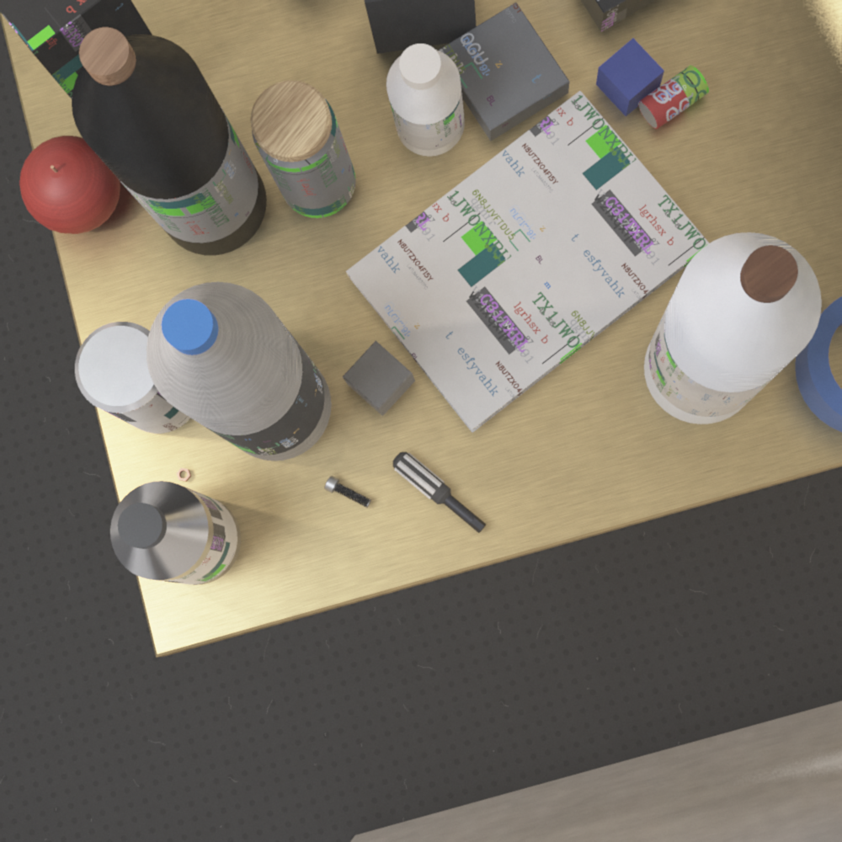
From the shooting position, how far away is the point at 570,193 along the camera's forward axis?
1.130 meters

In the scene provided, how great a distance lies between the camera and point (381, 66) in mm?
1173

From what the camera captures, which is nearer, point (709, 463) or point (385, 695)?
point (709, 463)

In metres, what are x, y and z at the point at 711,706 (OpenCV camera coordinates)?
(0.389, 0.383, 1.937)

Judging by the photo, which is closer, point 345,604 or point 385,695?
point 345,604

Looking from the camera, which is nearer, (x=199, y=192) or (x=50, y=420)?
(x=199, y=192)

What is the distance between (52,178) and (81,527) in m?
1.002

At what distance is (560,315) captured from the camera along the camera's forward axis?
1.117 m

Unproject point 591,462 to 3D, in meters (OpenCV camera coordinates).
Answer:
(0.132, 0.032, 1.117)

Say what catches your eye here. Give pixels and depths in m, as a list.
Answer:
- book [527, 260]: 1.125 m

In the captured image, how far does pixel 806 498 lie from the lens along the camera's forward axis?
1967 millimetres

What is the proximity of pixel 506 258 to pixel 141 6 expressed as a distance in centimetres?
37.4

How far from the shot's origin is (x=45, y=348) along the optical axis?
206.7 centimetres

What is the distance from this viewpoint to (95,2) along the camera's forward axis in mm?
971

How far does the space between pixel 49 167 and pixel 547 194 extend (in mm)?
384

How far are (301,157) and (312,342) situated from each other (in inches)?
7.06

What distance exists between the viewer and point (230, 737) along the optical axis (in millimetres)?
1973

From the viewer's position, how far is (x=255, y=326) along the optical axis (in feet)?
2.905
